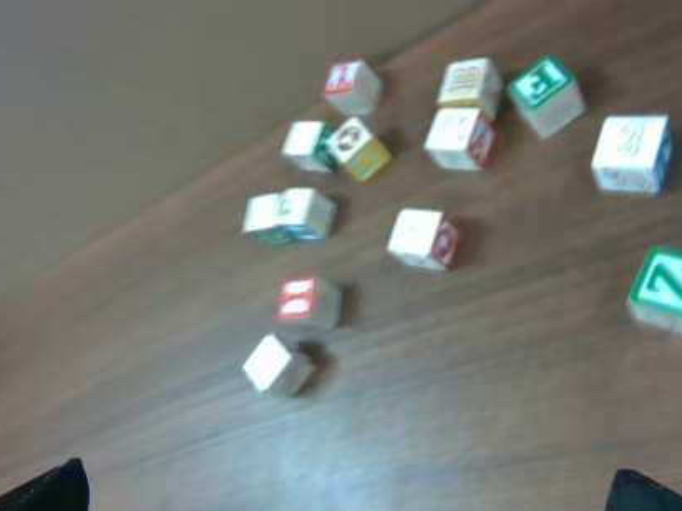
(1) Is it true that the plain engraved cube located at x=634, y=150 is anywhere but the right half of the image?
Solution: No.
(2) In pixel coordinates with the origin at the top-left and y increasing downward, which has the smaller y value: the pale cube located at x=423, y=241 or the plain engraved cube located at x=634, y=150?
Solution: The plain engraved cube.
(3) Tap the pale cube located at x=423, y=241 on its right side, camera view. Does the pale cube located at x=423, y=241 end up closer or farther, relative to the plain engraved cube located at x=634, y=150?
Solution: Farther.
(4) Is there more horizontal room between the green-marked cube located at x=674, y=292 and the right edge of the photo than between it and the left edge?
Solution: No.
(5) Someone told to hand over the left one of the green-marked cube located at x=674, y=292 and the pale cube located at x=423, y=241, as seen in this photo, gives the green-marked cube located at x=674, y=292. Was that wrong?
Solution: Yes.
